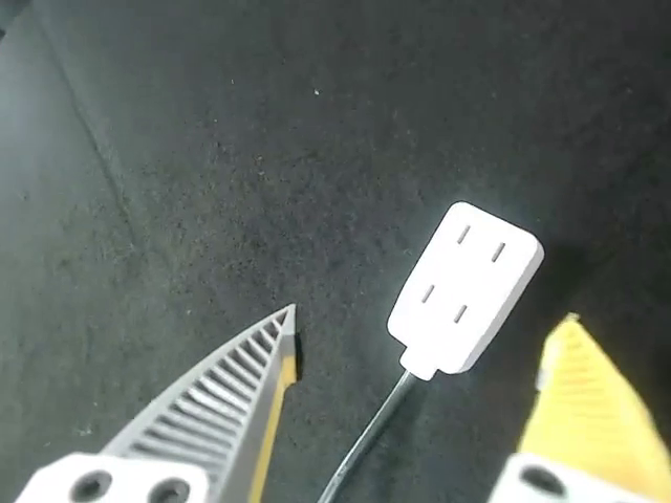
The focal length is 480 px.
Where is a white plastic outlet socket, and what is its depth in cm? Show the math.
Position in the image: (476, 266)
Edge pixels: (412, 373), (504, 220)
Span in pixels = √((504 − 412)² + (373 − 220)²) = 179 px
Physical span ≈ 5.5 cm
Distance from the camera = focal length × physical span / span in pixels = 480 × 5.5 / 179 = 14.7 cm
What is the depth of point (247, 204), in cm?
21.8
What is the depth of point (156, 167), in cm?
25.5
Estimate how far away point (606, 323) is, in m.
0.142
